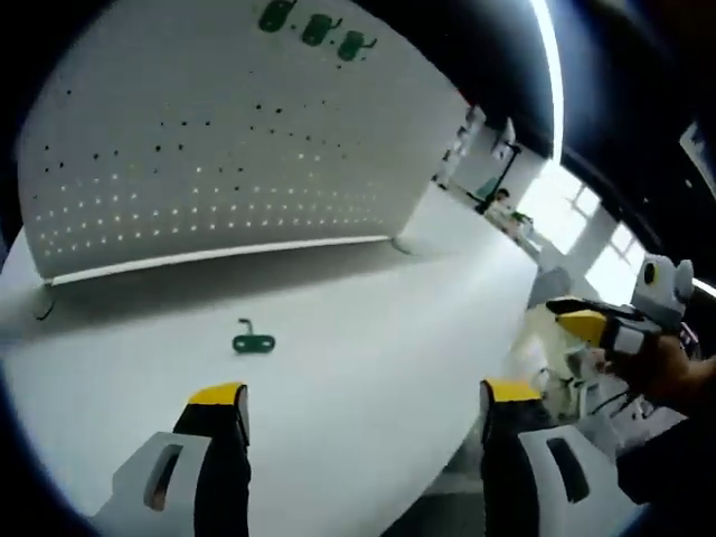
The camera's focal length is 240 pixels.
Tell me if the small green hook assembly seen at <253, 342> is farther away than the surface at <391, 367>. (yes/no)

no

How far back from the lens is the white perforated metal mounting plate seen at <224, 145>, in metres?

I'd say 0.20 meters.

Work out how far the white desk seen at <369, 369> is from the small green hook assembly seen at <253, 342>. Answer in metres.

Just about 0.13 meters.

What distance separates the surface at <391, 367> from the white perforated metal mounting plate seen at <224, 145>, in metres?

~0.32 meters

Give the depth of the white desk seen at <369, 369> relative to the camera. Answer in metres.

It's roughly 0.26 meters from the lens.

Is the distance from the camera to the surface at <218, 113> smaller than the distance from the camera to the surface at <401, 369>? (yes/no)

yes

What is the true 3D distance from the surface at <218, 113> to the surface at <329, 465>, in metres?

approx 0.35 meters

